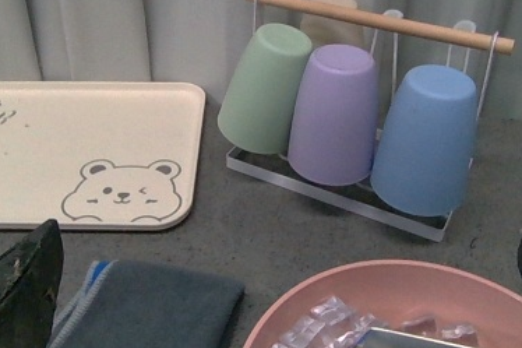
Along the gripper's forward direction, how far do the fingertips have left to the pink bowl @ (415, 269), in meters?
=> Something like 0.171 m.
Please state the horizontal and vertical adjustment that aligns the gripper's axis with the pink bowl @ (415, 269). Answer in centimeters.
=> It's 10.3 cm right and 18.6 cm down.
